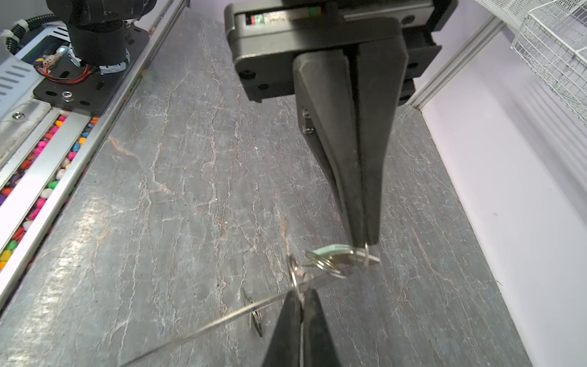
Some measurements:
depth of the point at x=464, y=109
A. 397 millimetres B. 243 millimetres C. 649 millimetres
C
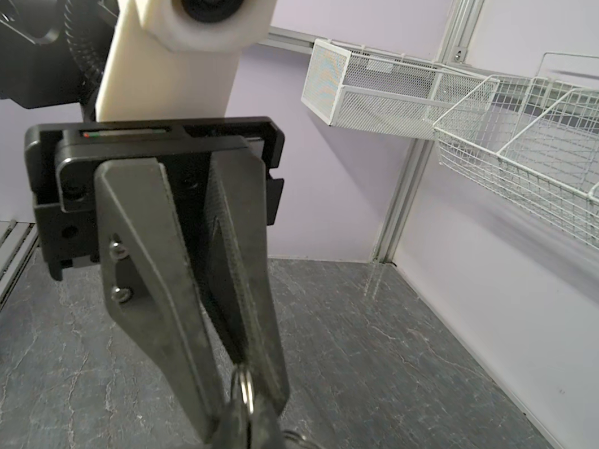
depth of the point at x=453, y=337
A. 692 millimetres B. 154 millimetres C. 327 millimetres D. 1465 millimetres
A
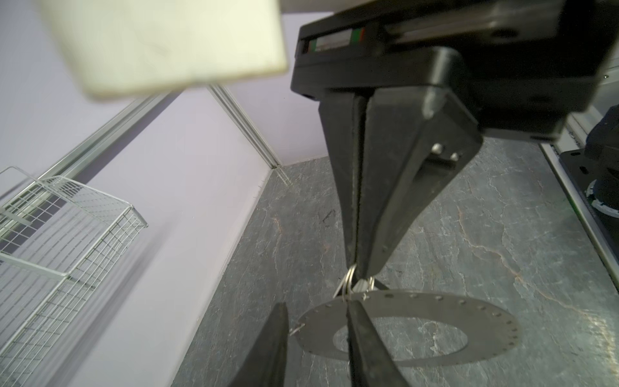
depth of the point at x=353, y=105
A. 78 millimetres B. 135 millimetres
A
